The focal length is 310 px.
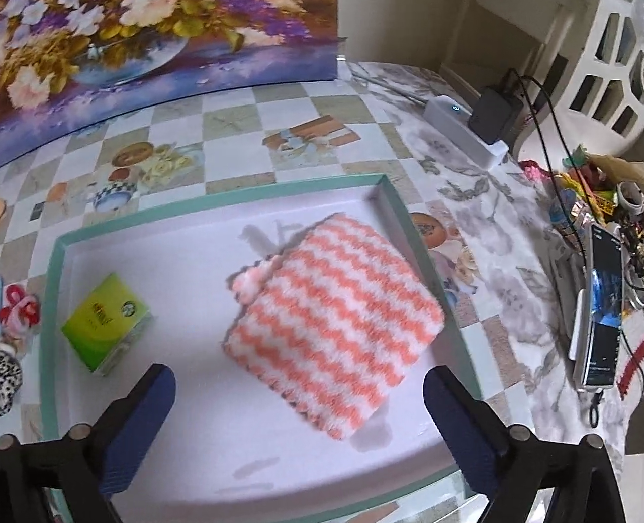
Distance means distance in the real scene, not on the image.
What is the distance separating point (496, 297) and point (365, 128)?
227 mm

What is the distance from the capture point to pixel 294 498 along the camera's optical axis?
0.152m

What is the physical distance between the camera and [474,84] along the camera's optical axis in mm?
508

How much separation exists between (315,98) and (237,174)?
160 millimetres

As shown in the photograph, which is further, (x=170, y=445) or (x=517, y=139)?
(x=517, y=139)

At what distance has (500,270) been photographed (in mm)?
257

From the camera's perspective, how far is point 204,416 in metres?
0.171

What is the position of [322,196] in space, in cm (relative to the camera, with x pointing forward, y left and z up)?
(25.7, -0.1, 5.5)

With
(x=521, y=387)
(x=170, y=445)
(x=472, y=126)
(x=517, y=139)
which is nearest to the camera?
(x=170, y=445)

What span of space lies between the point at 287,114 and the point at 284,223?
0.160m

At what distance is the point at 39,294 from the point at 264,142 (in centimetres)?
27.1

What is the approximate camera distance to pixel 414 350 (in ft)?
0.610

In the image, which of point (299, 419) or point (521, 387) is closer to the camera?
point (299, 419)

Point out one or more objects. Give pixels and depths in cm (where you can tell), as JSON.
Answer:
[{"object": "green tissue pack", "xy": [105, 325], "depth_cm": 16.6}, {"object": "power strip", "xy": [462, 129], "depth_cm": 32.5}, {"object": "teal-rimmed white tray", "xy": [55, 305], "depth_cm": 17.4}, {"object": "flower painting", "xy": [141, 24]}, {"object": "orange-and-white striped cloth", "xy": [332, 325], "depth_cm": 19.2}, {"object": "phone", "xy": [603, 310]}]

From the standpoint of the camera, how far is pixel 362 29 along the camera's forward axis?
0.411 meters

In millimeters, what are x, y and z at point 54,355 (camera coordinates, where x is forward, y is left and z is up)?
(158, 198, -69)

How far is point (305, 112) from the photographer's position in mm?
332

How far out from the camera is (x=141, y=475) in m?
0.142
